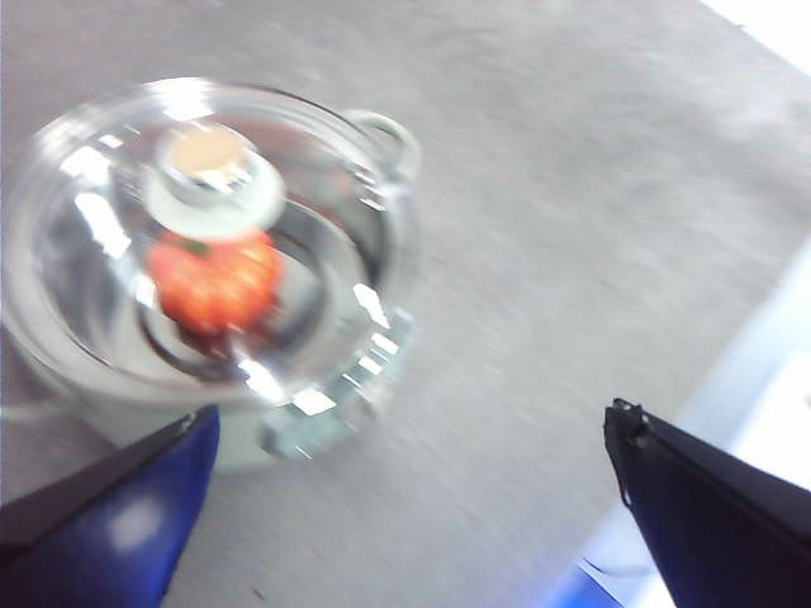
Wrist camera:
The lateral move that lines the hand up with the pot at (317, 418) is 59mm left.
